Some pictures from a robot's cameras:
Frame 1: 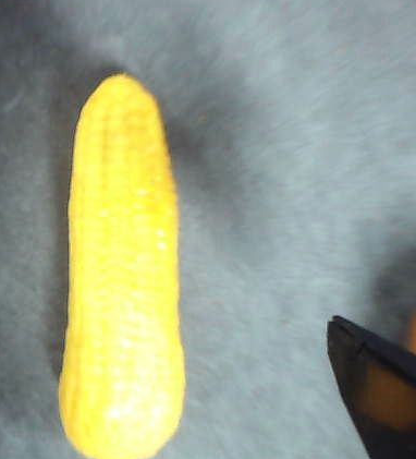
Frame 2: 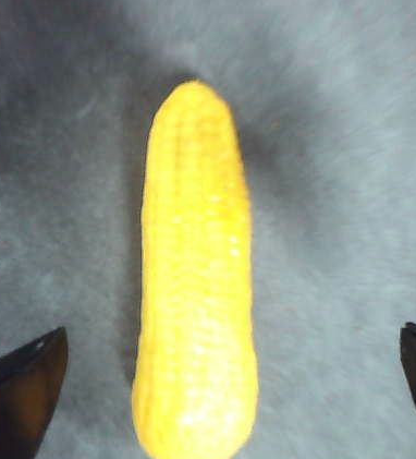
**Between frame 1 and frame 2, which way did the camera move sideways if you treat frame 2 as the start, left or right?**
right

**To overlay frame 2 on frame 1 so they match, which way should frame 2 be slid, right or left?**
left

